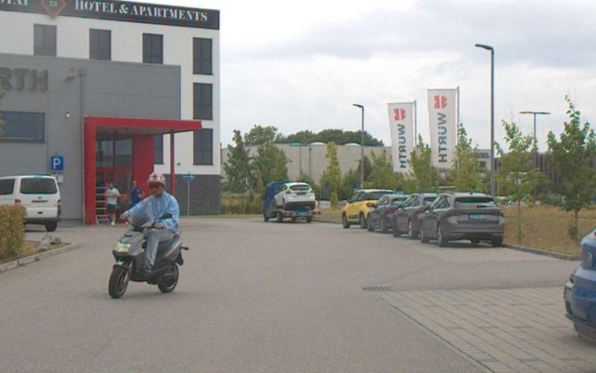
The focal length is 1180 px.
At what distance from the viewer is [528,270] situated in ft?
72.1

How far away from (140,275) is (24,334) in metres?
5.04

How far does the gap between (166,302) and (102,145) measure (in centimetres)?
4371

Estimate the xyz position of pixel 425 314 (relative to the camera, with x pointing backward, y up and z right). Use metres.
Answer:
(-14.76, -1.52, 1.58)

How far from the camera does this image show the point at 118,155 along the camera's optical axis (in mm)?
54989

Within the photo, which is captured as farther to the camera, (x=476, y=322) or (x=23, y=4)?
(x=23, y=4)

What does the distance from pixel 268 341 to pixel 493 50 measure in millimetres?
27496

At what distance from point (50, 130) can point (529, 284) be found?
3351 cm

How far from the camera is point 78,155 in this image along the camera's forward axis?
4964 cm

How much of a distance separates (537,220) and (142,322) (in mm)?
46425

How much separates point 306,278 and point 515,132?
30.5 metres

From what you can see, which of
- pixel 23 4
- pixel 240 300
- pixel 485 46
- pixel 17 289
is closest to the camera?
pixel 240 300

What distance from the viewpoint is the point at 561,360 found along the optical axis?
35.5 ft

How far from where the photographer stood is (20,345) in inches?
439

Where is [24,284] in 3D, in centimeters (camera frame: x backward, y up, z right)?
(-1852, -147, -432)

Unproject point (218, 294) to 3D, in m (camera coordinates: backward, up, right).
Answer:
(-17.19, -1.50, -1.16)

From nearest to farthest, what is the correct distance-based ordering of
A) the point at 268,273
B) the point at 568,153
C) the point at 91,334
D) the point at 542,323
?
the point at 91,334
the point at 542,323
the point at 268,273
the point at 568,153

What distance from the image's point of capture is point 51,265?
922 inches

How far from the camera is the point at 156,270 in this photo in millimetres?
16903

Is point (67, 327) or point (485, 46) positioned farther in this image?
point (485, 46)

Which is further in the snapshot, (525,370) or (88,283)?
(88,283)

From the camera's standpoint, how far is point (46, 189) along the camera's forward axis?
1692 inches

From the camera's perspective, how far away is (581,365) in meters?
10.5
